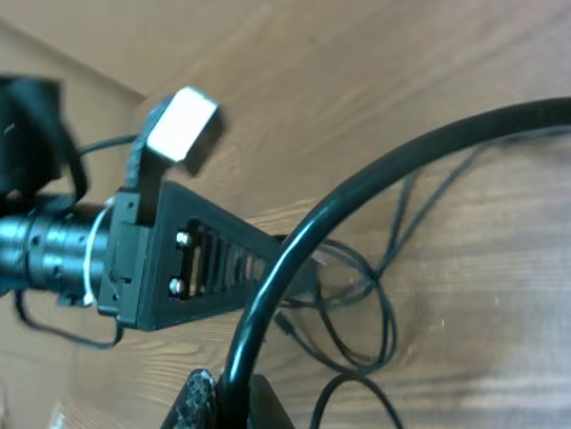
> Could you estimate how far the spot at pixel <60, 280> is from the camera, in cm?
24.1 centimeters
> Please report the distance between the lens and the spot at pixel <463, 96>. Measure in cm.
40.6 centimeters
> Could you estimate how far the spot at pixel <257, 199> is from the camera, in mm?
587 millimeters
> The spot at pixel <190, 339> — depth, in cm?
60.0 centimeters
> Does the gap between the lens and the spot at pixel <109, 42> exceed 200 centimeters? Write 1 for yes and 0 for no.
0
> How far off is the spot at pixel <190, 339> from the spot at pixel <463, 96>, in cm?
42.7 centimeters
